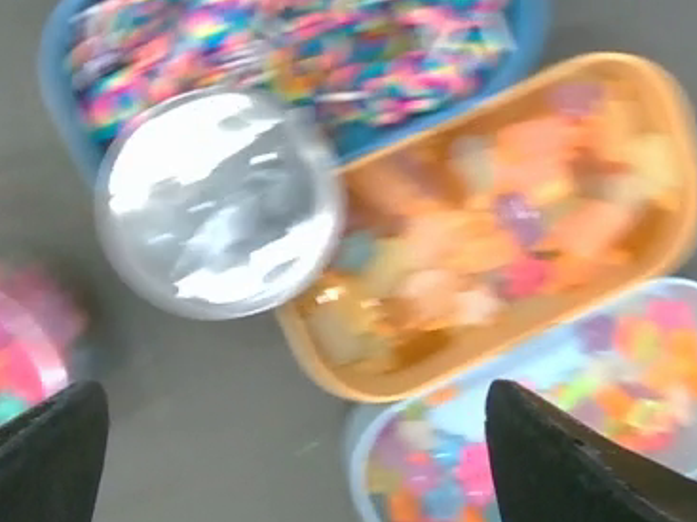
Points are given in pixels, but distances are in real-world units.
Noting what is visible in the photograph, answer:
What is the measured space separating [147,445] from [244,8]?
0.201 m

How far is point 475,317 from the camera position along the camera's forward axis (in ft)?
1.131

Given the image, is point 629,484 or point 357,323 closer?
point 629,484

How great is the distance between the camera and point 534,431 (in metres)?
0.122

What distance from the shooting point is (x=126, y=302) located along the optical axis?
0.334m

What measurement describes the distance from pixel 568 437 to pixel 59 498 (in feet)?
0.254

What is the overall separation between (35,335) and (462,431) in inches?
8.11

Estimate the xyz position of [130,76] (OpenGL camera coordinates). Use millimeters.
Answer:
(-88, 74, -299)

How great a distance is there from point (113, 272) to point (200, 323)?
4.6cm

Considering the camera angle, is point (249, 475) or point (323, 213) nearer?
point (323, 213)

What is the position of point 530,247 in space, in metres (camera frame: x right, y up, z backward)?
(0.083, 0.006, -0.345)

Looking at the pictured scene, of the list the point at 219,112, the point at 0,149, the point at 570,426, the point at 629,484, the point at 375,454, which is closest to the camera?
the point at 629,484

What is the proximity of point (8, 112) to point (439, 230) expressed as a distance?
195 millimetres

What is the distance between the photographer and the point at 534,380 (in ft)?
1.217

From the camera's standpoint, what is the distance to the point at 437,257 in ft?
1.129

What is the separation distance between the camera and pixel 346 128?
32.6 cm

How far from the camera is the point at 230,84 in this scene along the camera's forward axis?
0.305m

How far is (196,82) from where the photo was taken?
0.998ft

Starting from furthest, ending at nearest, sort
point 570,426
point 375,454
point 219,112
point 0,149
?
point 375,454, point 0,149, point 219,112, point 570,426

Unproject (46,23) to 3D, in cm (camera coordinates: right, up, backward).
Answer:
(-12.7, 10.0, -31.0)

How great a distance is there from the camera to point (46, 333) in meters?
0.277

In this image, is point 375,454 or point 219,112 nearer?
point 219,112

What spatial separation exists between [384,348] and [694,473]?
0.162 metres
